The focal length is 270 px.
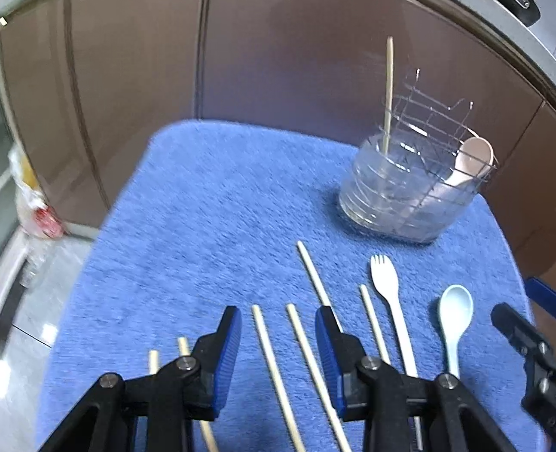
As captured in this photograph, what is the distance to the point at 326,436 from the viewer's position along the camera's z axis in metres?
0.143

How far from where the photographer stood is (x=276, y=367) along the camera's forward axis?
0.561 ft

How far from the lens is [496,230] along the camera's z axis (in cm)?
34.6

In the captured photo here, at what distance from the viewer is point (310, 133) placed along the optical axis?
39.5cm

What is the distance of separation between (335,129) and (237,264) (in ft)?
0.895

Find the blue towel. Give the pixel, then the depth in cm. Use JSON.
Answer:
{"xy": [213, 221], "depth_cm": 25.3}

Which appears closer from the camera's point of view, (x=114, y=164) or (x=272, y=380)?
(x=272, y=380)

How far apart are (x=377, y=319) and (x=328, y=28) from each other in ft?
1.129

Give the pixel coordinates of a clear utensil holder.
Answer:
(413, 188)

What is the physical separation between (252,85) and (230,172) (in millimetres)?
146

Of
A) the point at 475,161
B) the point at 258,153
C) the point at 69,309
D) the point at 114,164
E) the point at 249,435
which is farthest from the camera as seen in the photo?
the point at 114,164

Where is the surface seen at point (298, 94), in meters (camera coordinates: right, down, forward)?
(0.029, -0.190, 0.347)

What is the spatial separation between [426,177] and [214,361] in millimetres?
237

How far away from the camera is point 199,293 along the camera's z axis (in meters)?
0.202

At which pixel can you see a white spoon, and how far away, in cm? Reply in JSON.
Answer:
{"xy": [454, 320], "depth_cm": 20.8}

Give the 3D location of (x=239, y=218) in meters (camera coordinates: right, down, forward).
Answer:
(-0.038, -0.008, 0.261)

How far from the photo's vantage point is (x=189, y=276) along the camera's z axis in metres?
0.211

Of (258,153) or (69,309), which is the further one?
(258,153)

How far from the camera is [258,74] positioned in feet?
1.074

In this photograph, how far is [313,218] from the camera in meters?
0.278

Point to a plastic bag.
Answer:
[31, 199]

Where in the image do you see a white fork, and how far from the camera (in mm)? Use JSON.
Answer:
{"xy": [390, 293], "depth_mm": 224}
